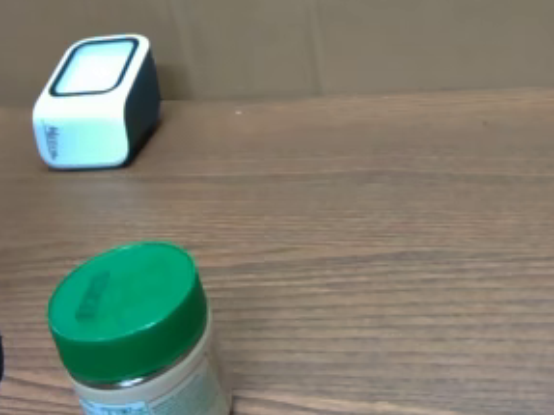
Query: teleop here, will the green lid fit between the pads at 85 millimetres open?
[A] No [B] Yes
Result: [B]
